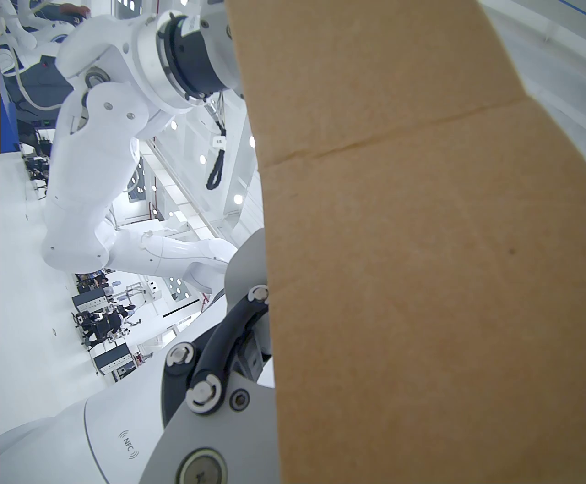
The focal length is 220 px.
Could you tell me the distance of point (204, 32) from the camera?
139 millimetres

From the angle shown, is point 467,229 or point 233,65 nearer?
point 467,229

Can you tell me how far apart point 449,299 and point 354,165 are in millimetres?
37

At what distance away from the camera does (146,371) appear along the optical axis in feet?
1.195

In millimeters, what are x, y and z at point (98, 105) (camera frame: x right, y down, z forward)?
(-162, -123, 176)

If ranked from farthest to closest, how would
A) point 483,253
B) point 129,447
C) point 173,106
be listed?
point 129,447 > point 173,106 > point 483,253

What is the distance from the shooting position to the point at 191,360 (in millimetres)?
70

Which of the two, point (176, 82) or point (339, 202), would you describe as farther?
point (176, 82)

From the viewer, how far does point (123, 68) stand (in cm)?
16.9

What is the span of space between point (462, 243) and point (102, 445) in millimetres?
445

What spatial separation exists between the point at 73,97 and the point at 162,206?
6386 millimetres

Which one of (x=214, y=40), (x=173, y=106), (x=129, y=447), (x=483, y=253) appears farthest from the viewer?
(x=129, y=447)

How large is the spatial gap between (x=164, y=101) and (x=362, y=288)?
0.226 metres

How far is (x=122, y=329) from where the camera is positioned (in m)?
5.433

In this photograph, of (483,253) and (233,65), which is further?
(233,65)

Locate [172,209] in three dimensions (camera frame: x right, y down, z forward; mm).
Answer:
(-3003, -1020, 5764)

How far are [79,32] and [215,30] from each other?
12.8 cm

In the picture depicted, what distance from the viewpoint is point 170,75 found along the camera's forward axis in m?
0.163

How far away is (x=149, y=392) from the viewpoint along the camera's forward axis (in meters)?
0.326

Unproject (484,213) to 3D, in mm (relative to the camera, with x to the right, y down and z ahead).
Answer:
(44, -8, 47)

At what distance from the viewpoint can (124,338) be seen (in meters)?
5.389

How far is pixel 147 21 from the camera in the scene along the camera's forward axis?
0.492ft

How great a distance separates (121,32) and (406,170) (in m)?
0.237
